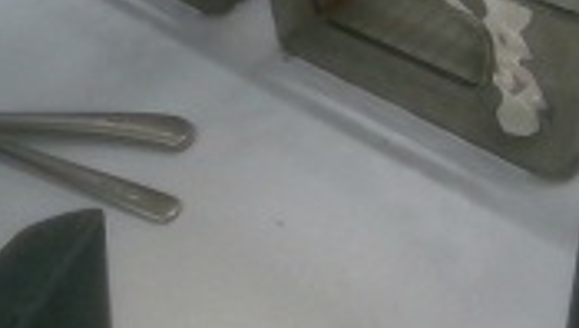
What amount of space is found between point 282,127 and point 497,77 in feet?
0.315

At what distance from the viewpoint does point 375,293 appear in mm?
250

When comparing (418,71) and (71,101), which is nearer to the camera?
(418,71)

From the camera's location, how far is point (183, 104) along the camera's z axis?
330 millimetres

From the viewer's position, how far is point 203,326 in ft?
0.823

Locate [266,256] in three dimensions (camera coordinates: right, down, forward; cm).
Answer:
(-0.9, 3.5, 26.7)

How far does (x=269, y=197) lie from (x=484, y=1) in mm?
109

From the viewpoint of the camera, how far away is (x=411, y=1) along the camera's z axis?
276 millimetres

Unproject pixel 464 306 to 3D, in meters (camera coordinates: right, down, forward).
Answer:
(0.059, 0.048, 0.241)

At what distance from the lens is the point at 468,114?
276 mm

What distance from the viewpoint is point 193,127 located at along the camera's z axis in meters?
0.318

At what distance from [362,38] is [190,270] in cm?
11.4

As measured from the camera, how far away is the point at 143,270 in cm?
27.1

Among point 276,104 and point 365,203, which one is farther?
point 276,104

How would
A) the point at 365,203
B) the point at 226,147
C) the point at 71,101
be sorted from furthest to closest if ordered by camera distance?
the point at 71,101 → the point at 226,147 → the point at 365,203

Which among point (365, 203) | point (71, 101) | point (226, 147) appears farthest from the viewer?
point (71, 101)

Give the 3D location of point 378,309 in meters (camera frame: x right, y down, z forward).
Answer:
(0.031, 0.050, 0.245)

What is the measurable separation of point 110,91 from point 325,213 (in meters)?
0.131

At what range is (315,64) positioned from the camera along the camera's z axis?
33.0 cm

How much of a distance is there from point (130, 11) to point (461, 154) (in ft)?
0.647

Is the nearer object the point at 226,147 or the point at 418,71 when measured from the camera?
the point at 418,71

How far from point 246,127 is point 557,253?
0.450 feet

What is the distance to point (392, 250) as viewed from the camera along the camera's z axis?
0.855 feet
